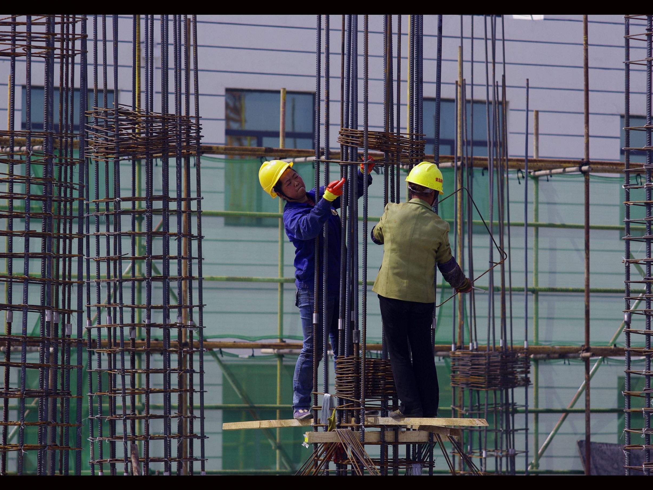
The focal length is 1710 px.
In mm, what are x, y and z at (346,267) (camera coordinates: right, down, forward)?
(162, 180, 13750)

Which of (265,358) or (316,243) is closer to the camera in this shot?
(316,243)

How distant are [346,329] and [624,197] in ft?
50.9

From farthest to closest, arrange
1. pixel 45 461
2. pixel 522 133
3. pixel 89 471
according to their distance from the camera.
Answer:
pixel 522 133 → pixel 89 471 → pixel 45 461

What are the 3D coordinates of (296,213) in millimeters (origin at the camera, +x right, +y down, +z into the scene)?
(-253, -269, 14493)

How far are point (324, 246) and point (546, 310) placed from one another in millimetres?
14777

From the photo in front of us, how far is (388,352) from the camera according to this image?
46.3 ft

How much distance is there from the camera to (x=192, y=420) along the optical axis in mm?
16892

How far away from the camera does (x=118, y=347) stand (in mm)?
17519

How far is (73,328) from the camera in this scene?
2813 centimetres

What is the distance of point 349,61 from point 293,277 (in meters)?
12.5

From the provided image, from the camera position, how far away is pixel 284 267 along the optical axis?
26798 mm

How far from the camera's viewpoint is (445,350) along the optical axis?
85.8ft

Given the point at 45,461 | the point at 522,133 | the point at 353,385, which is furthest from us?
the point at 522,133

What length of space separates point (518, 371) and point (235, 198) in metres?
5.54

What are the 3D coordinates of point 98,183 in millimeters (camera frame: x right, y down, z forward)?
(-2198, -593, 16440)

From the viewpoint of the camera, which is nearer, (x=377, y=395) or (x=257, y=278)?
(x=377, y=395)

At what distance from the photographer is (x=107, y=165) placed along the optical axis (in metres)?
16.9

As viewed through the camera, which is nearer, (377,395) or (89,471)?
(377,395)

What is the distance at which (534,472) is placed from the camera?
27136 mm

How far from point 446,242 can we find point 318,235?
3.73ft

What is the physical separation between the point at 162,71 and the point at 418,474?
16.8 feet

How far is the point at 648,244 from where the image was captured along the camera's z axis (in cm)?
1675
